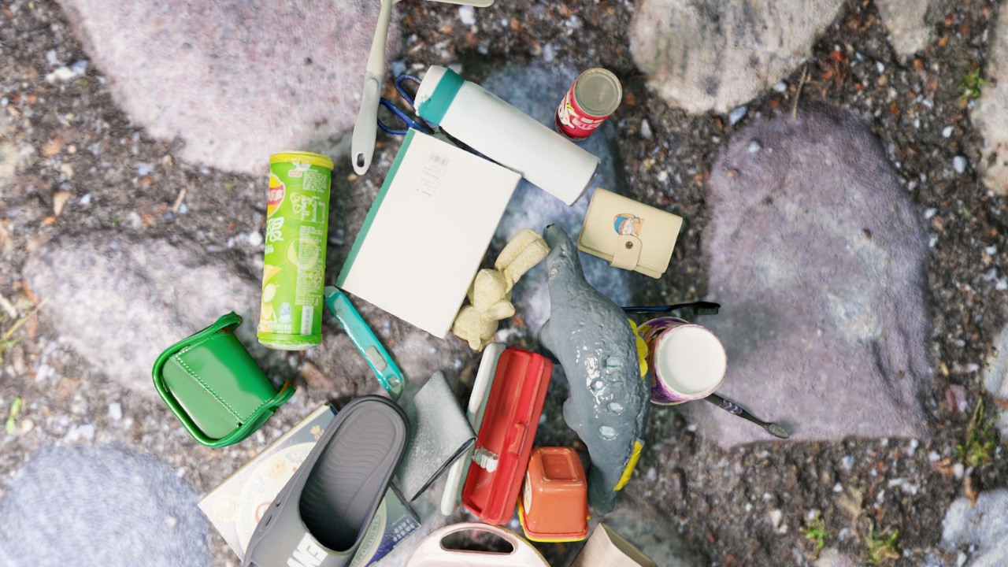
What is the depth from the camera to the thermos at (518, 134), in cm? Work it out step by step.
Edges: (420, 82), (589, 184)
Physical size across the line of sight ≈ 23.0 cm
Apparent size = √((589 - 420)² + (184 - 82)²) = 197 px
Focal length ≈ 720 px
Distance = focal length · physical size / apparent size = 720 · 23.0 / 197 = 84.1 cm
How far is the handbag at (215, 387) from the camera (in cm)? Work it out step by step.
Edges: (179, 341), (251, 434)
Physical size across the line of sight ≈ 13.4 cm
Apparent size = √((251 - 179)² + (434 - 341)²) = 118 px
Distance = focal length · physical size / apparent size = 720 · 13.4 / 118 = 81.8 cm
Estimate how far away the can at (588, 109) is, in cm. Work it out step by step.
Edges: (610, 71), (565, 137)
Physical size across the line of sight ≈ 9.1 cm
Apparent size = √((610 - 565)² + (137 - 71)²) = 80 px
Distance = focal length · physical size / apparent size = 720 · 9.1 / 80 = 81.9 cm
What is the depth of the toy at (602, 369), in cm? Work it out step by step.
Edges: (549, 224), (628, 481)
Physical size across the line of sight ≈ 30.9 cm
Apparent size = √((628 - 549)² + (481 - 224)²) = 269 px
Distance = focal length · physical size / apparent size = 720 · 30.9 / 269 = 82.7 cm
